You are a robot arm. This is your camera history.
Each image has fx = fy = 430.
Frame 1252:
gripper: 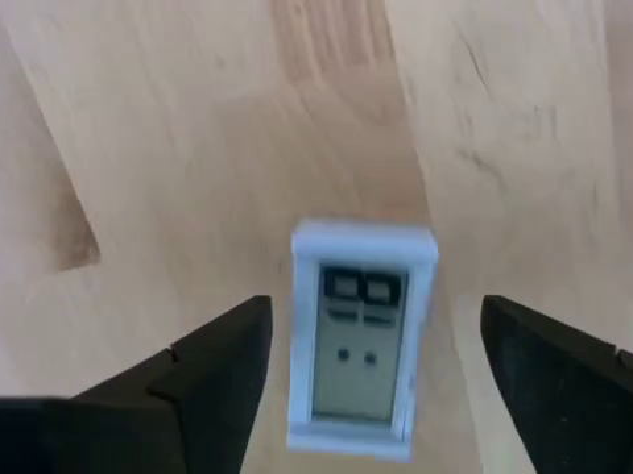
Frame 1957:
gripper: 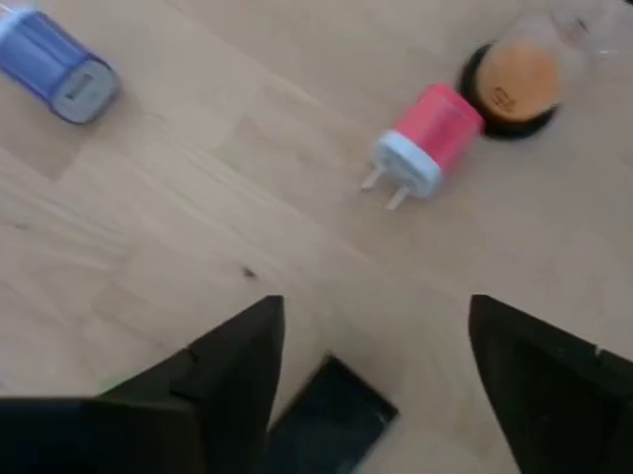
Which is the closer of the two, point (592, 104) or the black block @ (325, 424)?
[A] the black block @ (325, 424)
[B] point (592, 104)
[A] the black block @ (325, 424)

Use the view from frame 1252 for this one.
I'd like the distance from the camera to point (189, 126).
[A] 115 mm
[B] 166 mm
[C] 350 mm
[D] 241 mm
[A] 115 mm

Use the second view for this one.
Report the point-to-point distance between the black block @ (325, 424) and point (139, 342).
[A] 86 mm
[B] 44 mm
[A] 86 mm

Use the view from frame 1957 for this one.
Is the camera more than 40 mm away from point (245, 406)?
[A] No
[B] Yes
[B] Yes

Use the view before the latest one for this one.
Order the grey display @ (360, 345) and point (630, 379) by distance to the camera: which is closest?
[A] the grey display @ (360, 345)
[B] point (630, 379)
[B] point (630, 379)

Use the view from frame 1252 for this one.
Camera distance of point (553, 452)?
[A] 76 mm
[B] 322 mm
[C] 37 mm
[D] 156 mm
[A] 76 mm

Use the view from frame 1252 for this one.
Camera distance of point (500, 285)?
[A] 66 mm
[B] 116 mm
[B] 116 mm

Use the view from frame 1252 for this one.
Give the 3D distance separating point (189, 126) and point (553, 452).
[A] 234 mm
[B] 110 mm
[B] 110 mm

